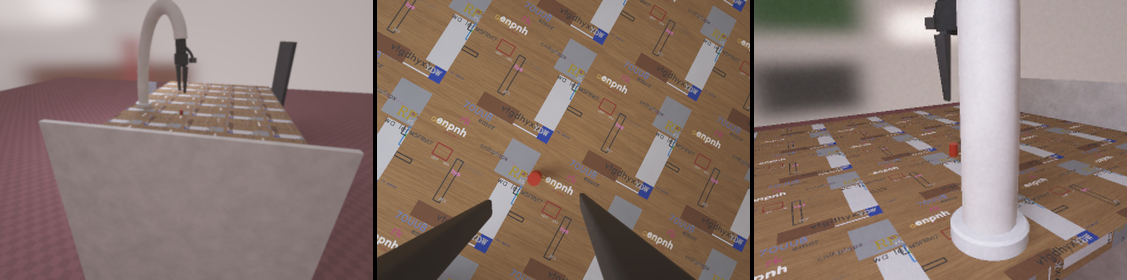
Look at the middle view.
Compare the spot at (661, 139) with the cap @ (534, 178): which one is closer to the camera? cap @ (534, 178)
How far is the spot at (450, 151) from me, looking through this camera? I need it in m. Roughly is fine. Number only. 0.25
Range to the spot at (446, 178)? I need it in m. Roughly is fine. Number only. 0.24
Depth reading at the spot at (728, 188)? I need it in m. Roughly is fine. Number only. 0.28
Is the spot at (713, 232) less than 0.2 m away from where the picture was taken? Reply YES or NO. NO
